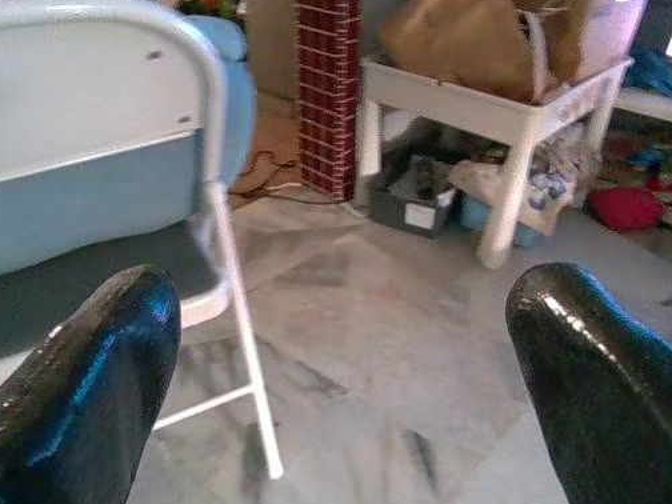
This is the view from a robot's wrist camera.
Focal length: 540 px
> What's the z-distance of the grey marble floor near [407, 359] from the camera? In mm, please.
1101 mm
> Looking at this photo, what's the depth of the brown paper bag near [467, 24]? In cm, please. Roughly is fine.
111 cm
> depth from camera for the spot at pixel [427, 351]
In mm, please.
1119 mm
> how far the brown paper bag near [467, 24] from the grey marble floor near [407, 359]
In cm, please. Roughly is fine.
68 cm
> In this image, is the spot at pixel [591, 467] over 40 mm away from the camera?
yes
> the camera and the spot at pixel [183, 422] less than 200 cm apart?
yes
